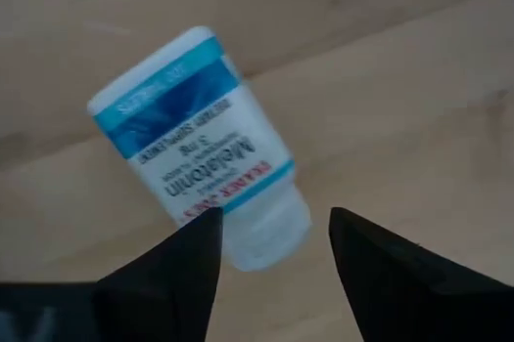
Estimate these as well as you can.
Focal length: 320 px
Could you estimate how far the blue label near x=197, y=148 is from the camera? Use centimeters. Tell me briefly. The camera sees the blue label near x=197, y=148 at a depth of 10.9 cm.
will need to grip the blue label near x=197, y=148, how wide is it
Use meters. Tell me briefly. The blue label near x=197, y=148 is roughly 0.049 m across.
